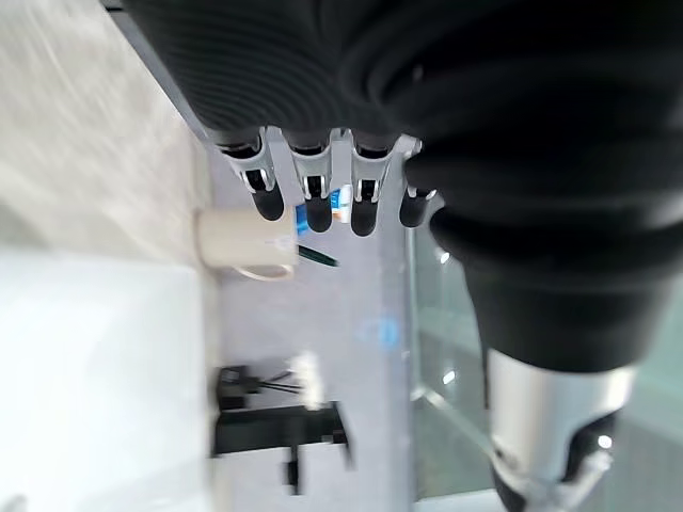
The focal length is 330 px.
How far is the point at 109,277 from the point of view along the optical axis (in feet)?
0.892

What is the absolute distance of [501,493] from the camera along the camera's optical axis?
0.107 m

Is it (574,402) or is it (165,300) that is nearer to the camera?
(574,402)

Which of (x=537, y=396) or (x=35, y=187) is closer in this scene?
(x=537, y=396)

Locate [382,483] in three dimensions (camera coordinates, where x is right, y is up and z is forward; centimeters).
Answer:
(5.9, -36.6, 58.7)

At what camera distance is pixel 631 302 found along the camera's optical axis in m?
0.062

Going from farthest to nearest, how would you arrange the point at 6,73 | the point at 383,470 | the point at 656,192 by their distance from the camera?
the point at 383,470, the point at 6,73, the point at 656,192

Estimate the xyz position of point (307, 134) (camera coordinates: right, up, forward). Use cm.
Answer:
(-1.4, 4.7, 11.2)

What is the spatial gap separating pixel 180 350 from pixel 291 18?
42.8 centimetres

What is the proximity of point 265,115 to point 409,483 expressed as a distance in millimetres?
674

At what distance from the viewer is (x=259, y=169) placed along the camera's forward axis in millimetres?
145

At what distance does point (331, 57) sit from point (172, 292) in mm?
393

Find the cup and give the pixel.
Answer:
(240, 241)

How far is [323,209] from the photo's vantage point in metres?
0.179

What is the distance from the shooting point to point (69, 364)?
0.301 meters

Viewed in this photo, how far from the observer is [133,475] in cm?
37.5

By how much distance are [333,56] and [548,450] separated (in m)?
0.102

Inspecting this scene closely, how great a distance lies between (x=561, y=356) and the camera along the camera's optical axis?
70 millimetres
